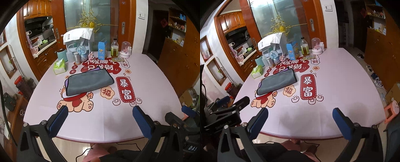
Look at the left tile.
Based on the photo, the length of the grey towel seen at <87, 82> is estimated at 305 mm.
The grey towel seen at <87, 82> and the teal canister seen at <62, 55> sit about 425 mm from each other.
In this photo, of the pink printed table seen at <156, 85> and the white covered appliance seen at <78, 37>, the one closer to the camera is the pink printed table.
